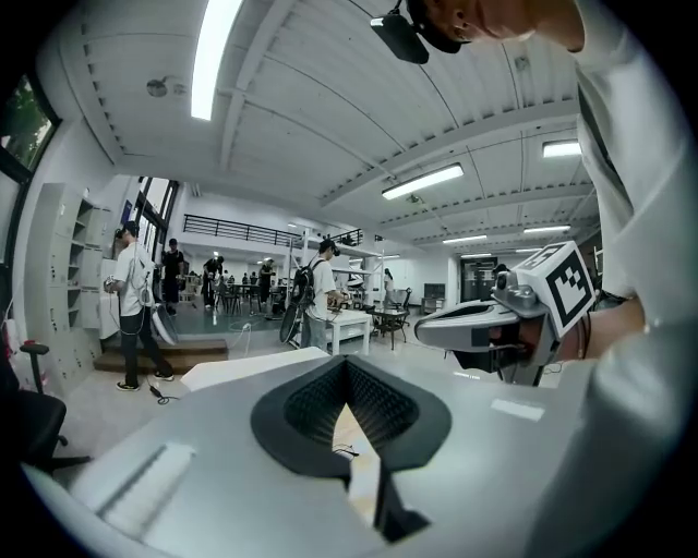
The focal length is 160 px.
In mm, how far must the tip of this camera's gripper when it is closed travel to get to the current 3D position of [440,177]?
2456

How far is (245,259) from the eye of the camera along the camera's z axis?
434.1 centimetres

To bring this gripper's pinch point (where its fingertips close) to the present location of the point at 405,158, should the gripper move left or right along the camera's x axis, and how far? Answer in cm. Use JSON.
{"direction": "right", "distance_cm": 82.1}

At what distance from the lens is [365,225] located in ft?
13.913

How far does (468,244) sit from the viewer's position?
14.244 ft

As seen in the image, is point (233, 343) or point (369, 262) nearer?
point (233, 343)

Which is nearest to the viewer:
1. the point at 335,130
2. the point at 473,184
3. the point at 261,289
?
the point at 335,130

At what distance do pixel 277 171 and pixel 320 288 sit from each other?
2.148 meters

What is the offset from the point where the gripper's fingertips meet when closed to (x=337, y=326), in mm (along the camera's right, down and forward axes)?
(-73, 530, 1672)

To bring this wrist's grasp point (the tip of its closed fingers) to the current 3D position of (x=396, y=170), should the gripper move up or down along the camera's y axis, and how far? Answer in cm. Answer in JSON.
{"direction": "up", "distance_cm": 152.9}

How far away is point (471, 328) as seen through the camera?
118mm

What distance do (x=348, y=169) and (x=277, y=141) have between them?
3.753 ft

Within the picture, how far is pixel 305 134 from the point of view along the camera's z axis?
63.92 inches

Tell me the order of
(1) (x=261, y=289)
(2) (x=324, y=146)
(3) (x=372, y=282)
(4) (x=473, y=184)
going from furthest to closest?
(1) (x=261, y=289) → (3) (x=372, y=282) → (4) (x=473, y=184) → (2) (x=324, y=146)

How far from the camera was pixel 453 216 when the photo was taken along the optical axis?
3476 millimetres

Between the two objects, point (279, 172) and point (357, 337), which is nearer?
point (279, 172)

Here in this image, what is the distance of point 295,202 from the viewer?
2.955 m

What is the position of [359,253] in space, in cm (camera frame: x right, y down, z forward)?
(35.1, -46.7, 354.9)

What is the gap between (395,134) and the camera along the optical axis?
156.8 centimetres

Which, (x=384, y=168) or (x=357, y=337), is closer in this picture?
(x=384, y=168)

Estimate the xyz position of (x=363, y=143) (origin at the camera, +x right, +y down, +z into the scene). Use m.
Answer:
(0.264, -1.700, 1.771)

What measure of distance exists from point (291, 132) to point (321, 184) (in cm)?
124.1

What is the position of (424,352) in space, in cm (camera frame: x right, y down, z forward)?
(148.2, 142.5, 263.1)

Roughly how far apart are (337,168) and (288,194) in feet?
3.592

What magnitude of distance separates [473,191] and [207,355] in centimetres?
513.3

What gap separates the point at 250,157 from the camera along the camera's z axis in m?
1.923

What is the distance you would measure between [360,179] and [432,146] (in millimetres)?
1235
